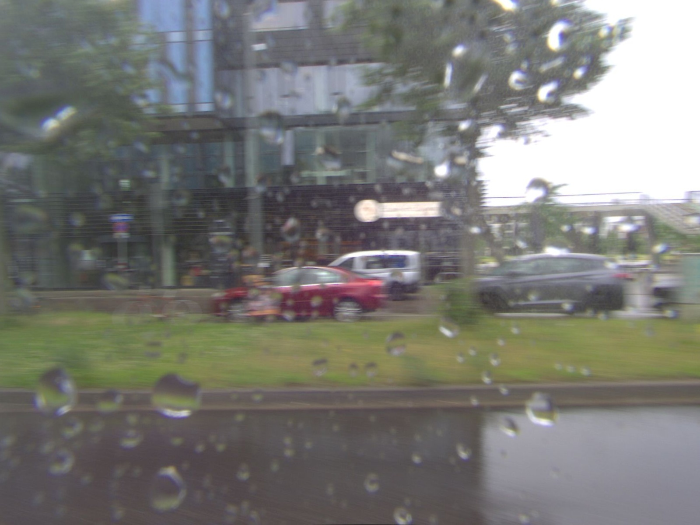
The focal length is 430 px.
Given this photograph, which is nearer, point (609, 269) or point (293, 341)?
point (293, 341)

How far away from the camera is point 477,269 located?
839 centimetres

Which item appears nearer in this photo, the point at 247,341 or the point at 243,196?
the point at 247,341

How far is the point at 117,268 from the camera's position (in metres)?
33.7

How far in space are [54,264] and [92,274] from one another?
214cm

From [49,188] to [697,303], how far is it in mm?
29149

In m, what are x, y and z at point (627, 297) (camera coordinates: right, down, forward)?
(6.55, 0.79, 9.89)

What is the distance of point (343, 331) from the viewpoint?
818 cm

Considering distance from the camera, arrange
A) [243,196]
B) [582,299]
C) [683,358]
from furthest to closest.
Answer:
[243,196], [582,299], [683,358]

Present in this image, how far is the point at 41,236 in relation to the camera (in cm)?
2338

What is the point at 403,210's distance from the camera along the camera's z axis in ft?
68.7

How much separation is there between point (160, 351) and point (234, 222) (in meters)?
16.1

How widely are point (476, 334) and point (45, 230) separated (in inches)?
1003

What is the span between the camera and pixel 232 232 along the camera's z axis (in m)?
22.0

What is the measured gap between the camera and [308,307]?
10.7 meters

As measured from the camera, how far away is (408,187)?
70.8ft

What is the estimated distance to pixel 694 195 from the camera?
41334mm

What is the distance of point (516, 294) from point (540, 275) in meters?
0.85

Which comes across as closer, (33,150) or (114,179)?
(33,150)

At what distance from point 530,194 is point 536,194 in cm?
52

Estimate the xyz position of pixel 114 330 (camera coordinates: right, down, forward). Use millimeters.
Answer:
(-4896, 1355, 9111)

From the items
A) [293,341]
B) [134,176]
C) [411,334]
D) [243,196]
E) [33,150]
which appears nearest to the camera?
[293,341]

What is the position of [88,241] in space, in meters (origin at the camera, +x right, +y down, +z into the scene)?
(-14.63, -1.11, 24.62)
